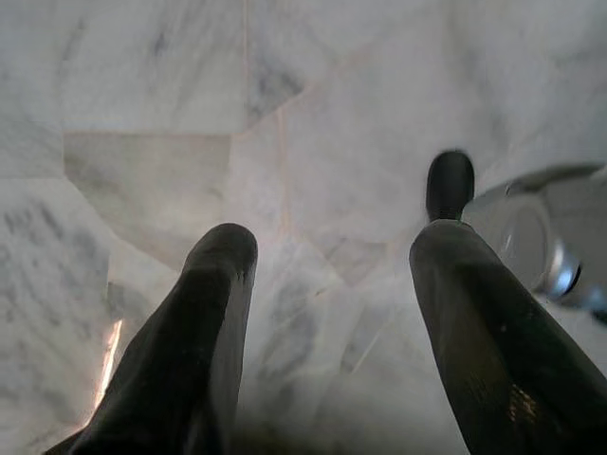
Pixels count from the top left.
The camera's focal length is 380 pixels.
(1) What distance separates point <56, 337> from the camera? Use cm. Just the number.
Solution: 79.5
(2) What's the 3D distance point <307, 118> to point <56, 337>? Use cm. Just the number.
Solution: 69.4
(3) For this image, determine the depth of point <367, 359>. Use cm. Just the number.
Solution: 67.7
